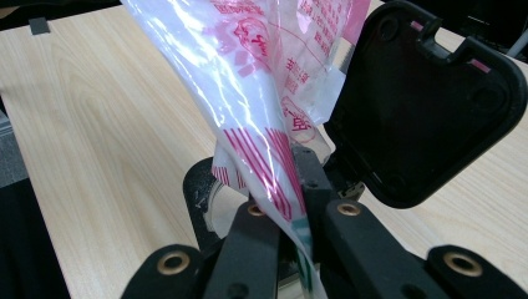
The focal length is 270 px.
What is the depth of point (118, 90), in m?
0.31
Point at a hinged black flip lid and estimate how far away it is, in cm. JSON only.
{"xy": [431, 102], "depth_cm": 10.3}
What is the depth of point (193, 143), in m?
0.26
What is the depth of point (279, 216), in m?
0.07
